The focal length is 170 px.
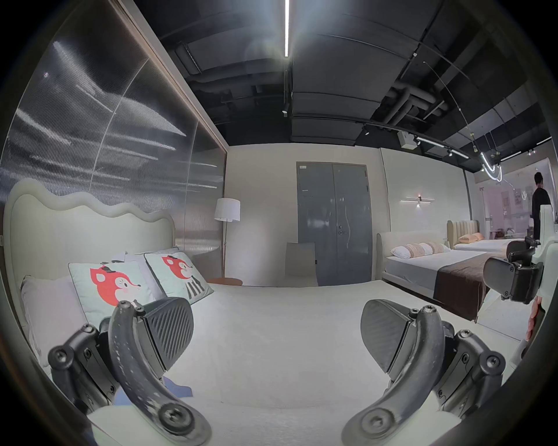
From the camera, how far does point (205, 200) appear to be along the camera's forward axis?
224.7 cm

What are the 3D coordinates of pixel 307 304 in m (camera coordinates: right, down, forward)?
(0.174, 0.508, 0.944)

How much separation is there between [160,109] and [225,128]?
7.536 feet

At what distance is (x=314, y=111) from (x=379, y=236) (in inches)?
95.63

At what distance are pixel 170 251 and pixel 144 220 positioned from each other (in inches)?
13.75

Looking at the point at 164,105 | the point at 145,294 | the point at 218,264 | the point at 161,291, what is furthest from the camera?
the point at 218,264

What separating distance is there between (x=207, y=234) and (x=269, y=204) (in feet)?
4.00

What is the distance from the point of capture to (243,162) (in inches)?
119.77

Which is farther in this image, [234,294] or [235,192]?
[235,192]

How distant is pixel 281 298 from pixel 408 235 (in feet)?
9.72

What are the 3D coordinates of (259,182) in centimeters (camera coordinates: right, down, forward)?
(-37.2, -75.4, 298.9)

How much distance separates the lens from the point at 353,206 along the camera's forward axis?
290.0 centimetres

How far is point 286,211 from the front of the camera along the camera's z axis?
2.92m

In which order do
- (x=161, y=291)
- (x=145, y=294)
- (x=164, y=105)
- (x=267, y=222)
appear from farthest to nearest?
1. (x=267, y=222)
2. (x=164, y=105)
3. (x=161, y=291)
4. (x=145, y=294)

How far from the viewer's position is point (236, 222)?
2.92 meters

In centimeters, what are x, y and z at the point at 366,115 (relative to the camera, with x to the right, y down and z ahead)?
(138.8, -170.6, 203.0)

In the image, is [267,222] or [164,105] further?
[267,222]

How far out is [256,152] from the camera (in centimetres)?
305.2

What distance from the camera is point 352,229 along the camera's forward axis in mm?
2872

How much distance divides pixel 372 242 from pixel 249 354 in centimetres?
302.6

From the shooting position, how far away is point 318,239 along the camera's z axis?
2.88m

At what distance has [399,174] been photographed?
2.88 metres

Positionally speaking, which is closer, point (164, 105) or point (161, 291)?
point (161, 291)
